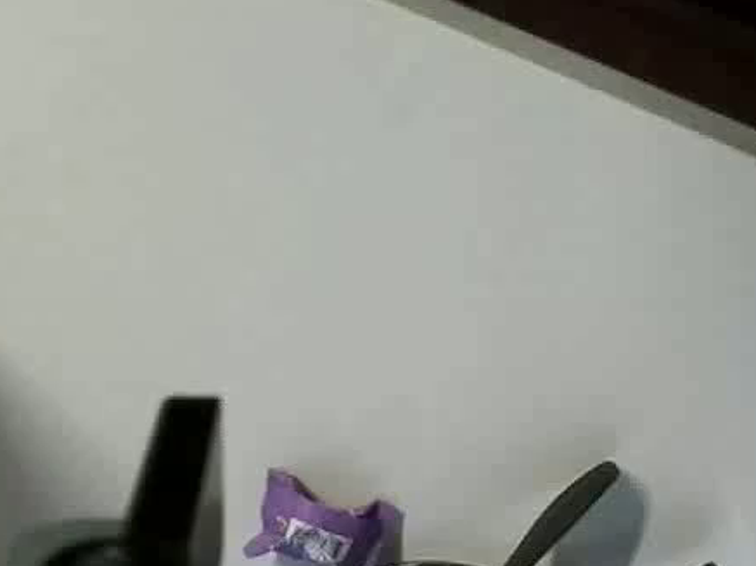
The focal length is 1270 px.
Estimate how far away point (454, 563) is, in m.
0.61
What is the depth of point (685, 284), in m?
0.52
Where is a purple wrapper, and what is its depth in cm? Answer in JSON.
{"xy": [331, 539], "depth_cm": 59.0}
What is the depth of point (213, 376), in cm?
58.2
